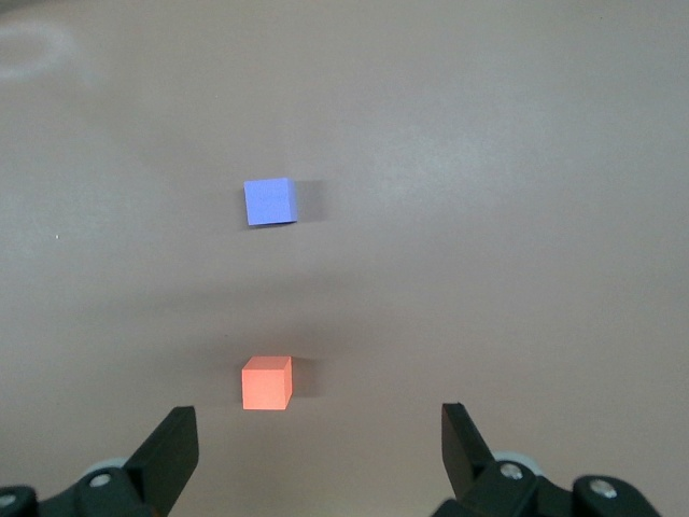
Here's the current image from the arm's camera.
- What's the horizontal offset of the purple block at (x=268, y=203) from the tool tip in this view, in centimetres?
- left by 9.2 centimetres
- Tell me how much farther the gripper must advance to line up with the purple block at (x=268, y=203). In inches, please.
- 16.3 inches
